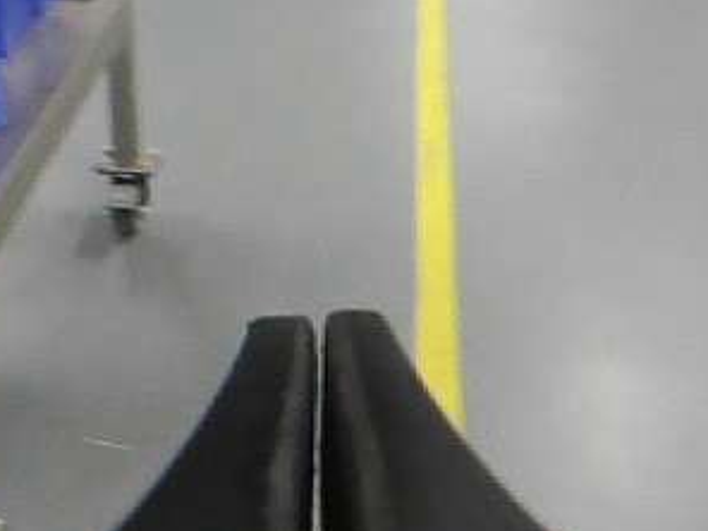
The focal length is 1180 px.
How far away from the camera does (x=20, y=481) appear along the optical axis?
1.40m

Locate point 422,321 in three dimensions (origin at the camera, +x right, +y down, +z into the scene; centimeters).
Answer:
(9.4, 7.7, 168.5)

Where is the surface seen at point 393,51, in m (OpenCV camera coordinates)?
(0.083, -0.442, 2.427)

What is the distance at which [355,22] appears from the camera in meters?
2.53

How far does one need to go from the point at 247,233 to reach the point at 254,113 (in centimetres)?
39.9

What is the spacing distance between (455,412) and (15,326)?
23.69 inches

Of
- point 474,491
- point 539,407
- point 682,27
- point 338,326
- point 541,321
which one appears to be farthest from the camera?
point 682,27

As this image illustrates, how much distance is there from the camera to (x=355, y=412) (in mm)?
97

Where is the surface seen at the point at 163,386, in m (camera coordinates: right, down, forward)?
(-0.243, 0.153, 1.544)

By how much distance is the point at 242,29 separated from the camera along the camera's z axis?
248.3cm

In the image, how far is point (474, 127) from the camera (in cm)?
216.1

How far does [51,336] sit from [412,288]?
0.51 meters

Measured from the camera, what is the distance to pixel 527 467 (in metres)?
1.47

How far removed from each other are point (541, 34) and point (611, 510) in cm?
136.1

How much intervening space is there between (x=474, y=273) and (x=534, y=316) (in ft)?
0.41

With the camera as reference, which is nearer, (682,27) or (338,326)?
(338,326)

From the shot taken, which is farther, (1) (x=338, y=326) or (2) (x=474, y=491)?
(1) (x=338, y=326)

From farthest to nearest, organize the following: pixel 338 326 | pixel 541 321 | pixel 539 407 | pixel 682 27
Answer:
pixel 682 27, pixel 541 321, pixel 539 407, pixel 338 326

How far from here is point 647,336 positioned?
1684mm

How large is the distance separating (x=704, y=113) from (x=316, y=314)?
98.2 cm

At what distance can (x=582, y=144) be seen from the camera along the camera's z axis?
2129 mm

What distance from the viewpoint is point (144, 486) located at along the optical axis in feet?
4.61

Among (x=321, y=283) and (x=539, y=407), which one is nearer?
(x=539, y=407)
